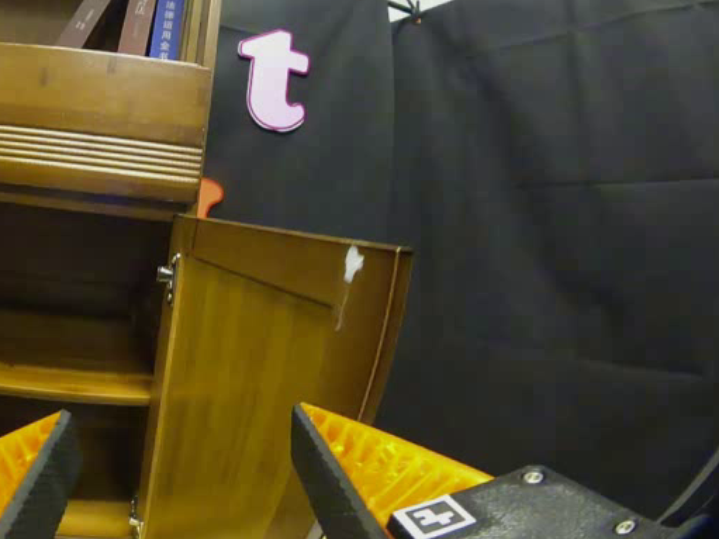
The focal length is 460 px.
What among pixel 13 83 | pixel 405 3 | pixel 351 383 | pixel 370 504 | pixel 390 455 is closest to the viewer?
pixel 370 504

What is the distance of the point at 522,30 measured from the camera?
3.244 ft

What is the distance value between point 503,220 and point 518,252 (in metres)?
0.10

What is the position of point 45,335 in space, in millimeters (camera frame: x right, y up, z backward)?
(-432, -126, -523)

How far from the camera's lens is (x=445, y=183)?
3.899 ft

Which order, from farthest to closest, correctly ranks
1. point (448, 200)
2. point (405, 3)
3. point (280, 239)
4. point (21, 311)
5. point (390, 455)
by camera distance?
point (405, 3), point (448, 200), point (21, 311), point (280, 239), point (390, 455)

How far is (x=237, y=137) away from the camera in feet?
3.28

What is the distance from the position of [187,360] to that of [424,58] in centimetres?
128.4

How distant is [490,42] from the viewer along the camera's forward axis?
108.0 centimetres

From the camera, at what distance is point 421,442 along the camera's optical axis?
1.10m

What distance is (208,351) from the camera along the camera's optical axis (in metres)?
0.34

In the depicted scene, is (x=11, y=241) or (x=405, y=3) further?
(x=405, y=3)

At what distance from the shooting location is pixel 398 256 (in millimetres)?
190

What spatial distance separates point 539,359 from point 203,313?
0.79 m

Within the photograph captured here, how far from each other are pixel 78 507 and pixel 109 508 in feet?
0.15

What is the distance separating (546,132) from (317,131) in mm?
597

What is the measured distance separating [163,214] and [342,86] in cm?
95.0

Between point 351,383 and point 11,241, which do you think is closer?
point 351,383

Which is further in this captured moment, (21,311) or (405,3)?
(405,3)

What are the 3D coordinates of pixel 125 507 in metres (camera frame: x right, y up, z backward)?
(-0.302, -0.438, -0.543)

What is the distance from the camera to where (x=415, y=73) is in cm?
128.8

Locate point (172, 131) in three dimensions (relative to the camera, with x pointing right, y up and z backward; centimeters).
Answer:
(-17.3, 14.9, -37.9)

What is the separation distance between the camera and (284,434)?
0.784ft
